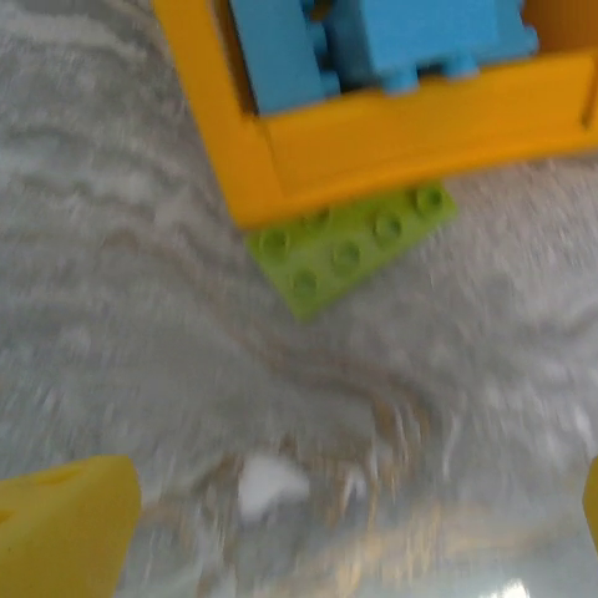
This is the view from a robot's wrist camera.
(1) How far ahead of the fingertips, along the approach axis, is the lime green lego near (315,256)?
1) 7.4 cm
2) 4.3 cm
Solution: 1) 7.4 cm
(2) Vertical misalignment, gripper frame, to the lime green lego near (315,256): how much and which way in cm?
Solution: up 1.8 cm
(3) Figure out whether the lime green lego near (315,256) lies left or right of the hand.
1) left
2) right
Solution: 1) left
